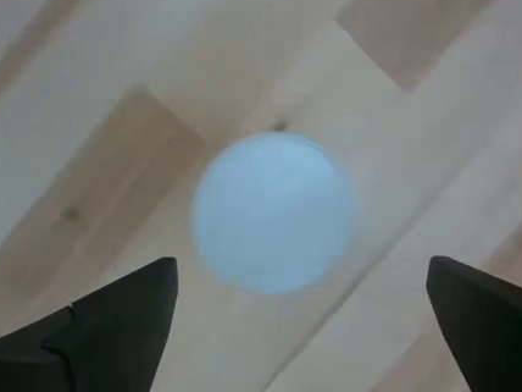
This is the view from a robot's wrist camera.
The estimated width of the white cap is 4 centimeters.
